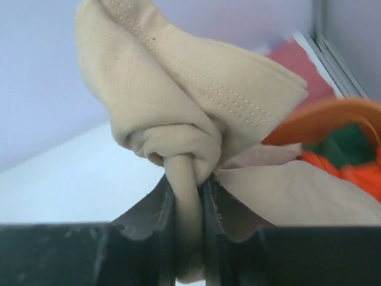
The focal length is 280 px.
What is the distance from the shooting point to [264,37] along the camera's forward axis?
66.7 cm

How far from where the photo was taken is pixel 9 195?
85.7cm

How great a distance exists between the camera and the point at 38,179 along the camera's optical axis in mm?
834

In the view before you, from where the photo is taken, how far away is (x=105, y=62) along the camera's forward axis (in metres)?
0.107

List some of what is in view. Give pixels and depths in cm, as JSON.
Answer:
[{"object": "dark green shirt", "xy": [345, 144], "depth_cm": 42.6}, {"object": "beige shirt", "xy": [177, 98], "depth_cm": 10.5}]

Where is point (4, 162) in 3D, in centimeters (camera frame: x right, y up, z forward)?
(-58.8, -6.1, 87.7)

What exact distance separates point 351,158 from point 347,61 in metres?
0.317

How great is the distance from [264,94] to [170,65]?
0.134 ft

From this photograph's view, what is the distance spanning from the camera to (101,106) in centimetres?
75.7

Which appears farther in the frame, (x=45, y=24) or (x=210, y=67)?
(x=45, y=24)

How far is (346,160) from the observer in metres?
0.405

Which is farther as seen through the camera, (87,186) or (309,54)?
(87,186)

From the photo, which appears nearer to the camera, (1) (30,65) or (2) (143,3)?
(2) (143,3)

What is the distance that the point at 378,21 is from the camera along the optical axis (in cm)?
44.3

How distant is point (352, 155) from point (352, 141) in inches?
0.95

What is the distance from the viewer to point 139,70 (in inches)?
4.20

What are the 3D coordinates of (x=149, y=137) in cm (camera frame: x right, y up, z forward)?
(-1.5, 0.2, 10.5)

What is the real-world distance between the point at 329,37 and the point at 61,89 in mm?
657
